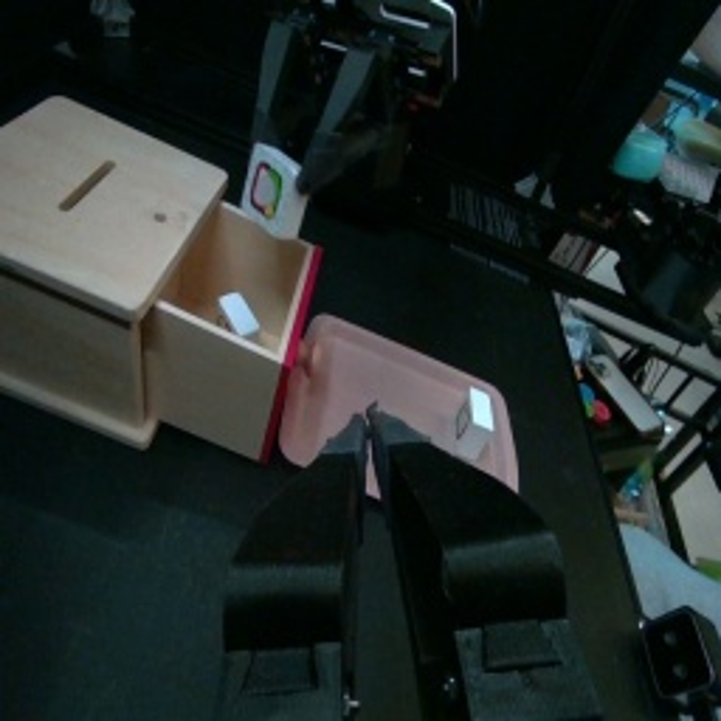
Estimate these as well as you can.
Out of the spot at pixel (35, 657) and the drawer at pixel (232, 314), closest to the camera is the spot at pixel (35, 657).
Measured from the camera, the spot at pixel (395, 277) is 60.0 centimetres away.
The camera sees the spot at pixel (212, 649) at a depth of 29.1 centimetres.
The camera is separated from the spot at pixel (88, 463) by 33.4 centimetres.
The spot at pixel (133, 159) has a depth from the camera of 37.2 centimetres.
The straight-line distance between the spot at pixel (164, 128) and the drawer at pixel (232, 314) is 36.8 centimetres.
